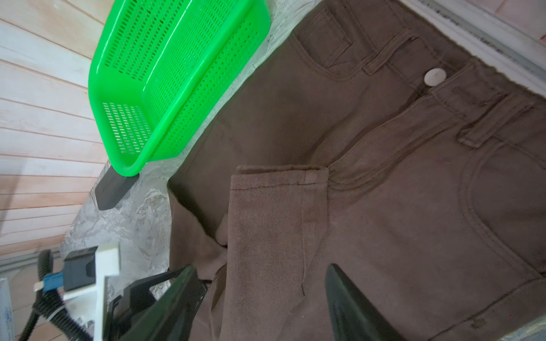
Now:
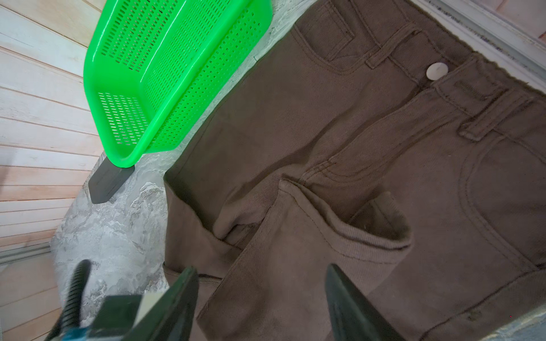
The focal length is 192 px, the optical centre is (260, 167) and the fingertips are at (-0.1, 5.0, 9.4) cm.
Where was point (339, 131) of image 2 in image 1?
[338, 138]
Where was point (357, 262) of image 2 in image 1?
[357, 268]
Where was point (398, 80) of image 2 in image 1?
[396, 86]
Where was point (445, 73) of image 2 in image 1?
[443, 79]
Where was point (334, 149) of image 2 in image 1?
[333, 156]
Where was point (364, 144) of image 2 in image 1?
[362, 152]
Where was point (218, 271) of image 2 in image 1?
[221, 277]
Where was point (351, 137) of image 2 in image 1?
[350, 145]
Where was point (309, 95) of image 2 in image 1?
[308, 101]
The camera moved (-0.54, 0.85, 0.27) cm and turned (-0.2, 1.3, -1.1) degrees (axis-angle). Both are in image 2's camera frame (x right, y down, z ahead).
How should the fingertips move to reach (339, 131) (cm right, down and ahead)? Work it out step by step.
Match in image 1: (338, 138)
Lens distortion: small
Without the rotation = (338, 138) rotated by (0.2, -1.3, 1.1) degrees = (334, 139)
Parallax in y = 139 − 131 = 8 px, too small to triangulate
Estimated depth ≈ 22.5 cm
Right of the camera ≈ 9.4 cm
Down from the camera ≈ -4.0 cm
From the fingertips = (right, down, depth) − fingertips = (9.4, -4.0, 22.5) − (-0.1, 5.0, 9.4) = (9.5, -9.0, 13.1) cm
If I closed now, would that point be between the fingertips? no
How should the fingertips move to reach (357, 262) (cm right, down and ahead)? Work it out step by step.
Match in image 1: (357, 268)
Lens distortion: small
Without the rotation = (357, 268) rotated by (0.2, -1.3, 1.1) degrees = (350, 268)
Parallax in x = 350 − 357 = -7 px, too small to triangulate
Estimated depth ≈ 16.4 cm
Right of the camera ≈ 8.4 cm
Down from the camera ≈ 7.7 cm
From the fingertips = (right, down, depth) − fingertips = (8.4, 7.7, 16.4) − (-0.1, 5.0, 9.4) = (8.5, 2.7, 7.0) cm
If I closed now, would that point be between the fingertips? no
